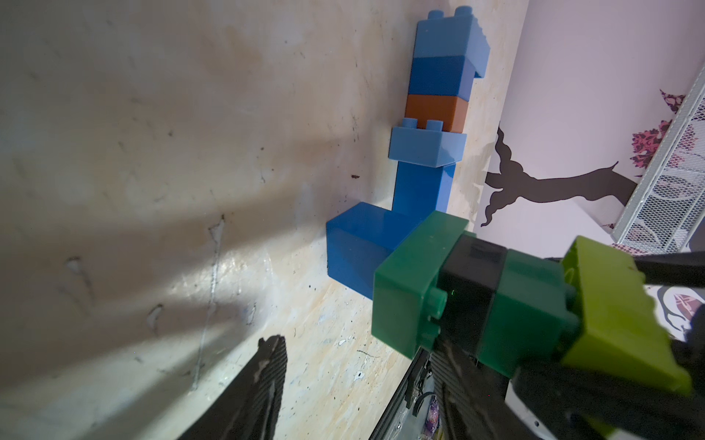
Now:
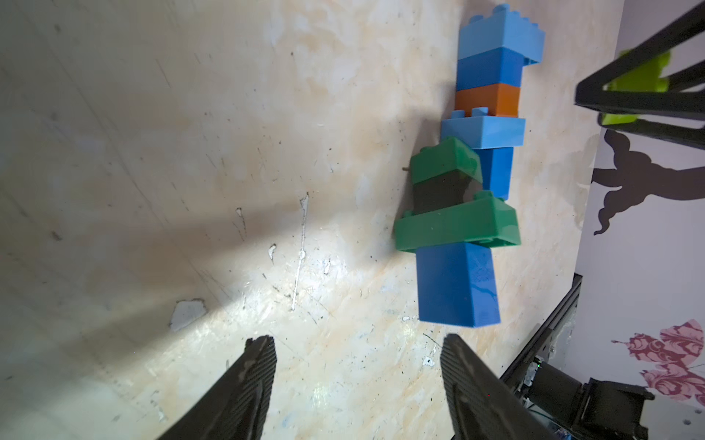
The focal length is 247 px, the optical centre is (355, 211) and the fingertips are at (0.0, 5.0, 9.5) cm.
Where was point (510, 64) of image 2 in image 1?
[466, 76]
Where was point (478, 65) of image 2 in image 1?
[436, 69]
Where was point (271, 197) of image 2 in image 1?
[150, 230]
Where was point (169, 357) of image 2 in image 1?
out of view
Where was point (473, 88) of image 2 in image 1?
[428, 95]
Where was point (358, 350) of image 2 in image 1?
[288, 398]
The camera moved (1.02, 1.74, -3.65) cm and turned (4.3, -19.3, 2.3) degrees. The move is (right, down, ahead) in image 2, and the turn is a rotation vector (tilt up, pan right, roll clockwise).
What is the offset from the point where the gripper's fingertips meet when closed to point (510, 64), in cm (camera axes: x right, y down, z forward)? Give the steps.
In image 1: (466, 76)
Lens distortion: small
With the camera's turn undone = (466, 76) rotated by (-4.3, 19.3, -2.3) degrees = (574, 63)
Shift in x = 574 - 510 = 64 px
Pixels from centre = 574 - 355 = 219 px
Depth = (focal length * move right - pixels from centre * move ahead) / shift = (247 * 1.02 - 219 * (-3.65)) / 64 = (251.94 - (-799.35)) / 64 = 1051.29 / 64 = 16.4 cm
Right of the camera: about 10.4 cm
Down from the camera: about -9.2 cm
From the fingertips = (right, down, depth) - fingertips = (10.4, -9.2, 16.4) - (0.0, 5.0, 9.5) = (10.4, -14.2, 6.9) cm
Is that point where the fingertips would close? no
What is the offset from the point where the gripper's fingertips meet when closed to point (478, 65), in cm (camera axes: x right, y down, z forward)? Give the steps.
In image 1: (436, 69)
Lens distortion: small
With the camera's turn undone = (436, 69) rotated by (-4.3, 19.3, -2.3) degrees = (531, 64)
Shift in x = 531 - 478 = 53 px
Pixels from centre = 531 - 355 = 176 px
Depth = (focal length * move right - pixels from centre * move ahead) / shift = (247 * 1.02 - 176 * (-3.65)) / 53 = (251.94 - (-642.4)) / 53 = 894.34 / 53 = 16.9 cm
Right of the camera: about 8.4 cm
Down from the camera: about -9.4 cm
From the fingertips = (right, down, depth) - fingertips = (8.4, -9.4, 16.9) - (0.0, 5.0, 9.5) = (8.4, -14.4, 7.4) cm
Is that point where the fingertips would close? no
